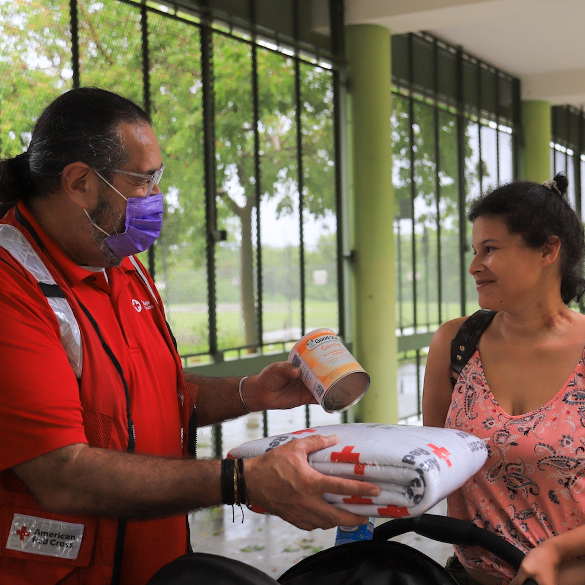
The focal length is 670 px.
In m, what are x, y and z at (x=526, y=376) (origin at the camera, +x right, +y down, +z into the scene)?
(0.64, 0.23, 1.84)

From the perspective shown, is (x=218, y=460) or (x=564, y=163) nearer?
(x=218, y=460)

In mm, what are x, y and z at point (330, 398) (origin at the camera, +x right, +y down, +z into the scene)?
(88, 250, 1585)

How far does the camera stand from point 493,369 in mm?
1902

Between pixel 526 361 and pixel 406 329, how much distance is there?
5793mm

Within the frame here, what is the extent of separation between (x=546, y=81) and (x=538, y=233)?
9.04 meters

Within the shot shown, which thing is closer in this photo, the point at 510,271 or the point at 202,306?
the point at 510,271

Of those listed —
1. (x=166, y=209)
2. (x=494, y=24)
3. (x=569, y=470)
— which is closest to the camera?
(x=569, y=470)

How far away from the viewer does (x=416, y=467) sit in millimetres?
1224

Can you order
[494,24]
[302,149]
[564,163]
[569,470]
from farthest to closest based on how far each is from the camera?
[564,163]
[494,24]
[302,149]
[569,470]

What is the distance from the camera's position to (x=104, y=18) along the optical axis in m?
4.38

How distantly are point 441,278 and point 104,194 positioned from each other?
712 cm

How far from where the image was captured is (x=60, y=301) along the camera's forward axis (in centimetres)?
148

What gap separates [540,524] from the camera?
5.55 feet

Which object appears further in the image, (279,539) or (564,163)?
(564,163)

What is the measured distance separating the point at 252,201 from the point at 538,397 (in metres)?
4.05

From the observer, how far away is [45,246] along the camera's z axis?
158 cm

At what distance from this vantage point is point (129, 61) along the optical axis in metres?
4.57

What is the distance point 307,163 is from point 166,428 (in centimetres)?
469

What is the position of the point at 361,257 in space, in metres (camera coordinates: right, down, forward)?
(0.67, -0.34, 6.46)

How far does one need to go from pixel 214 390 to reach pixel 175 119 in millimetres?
3289

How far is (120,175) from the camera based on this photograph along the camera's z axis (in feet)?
5.44

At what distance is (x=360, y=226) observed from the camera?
6420 mm
